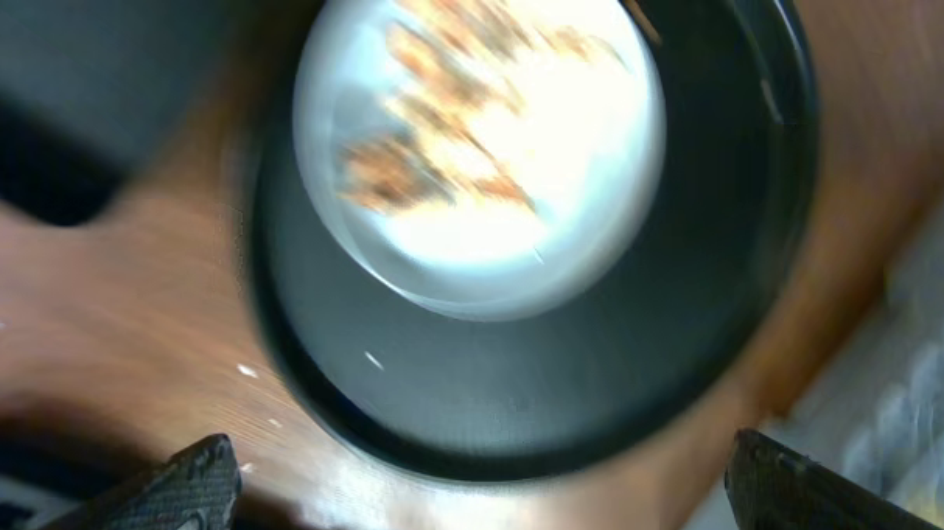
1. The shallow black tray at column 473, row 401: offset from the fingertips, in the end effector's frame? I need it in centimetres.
Shift 0.8 cm left, 14.7 cm down and 19.5 cm forward.
